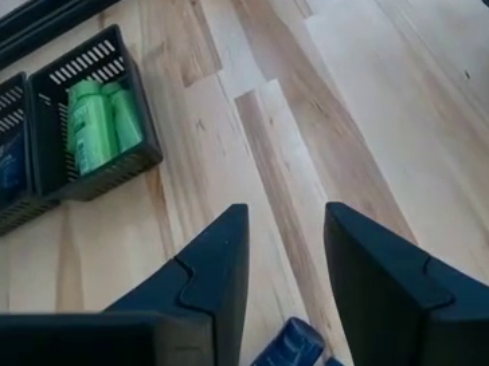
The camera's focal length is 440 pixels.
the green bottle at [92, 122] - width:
3.7 centimeters
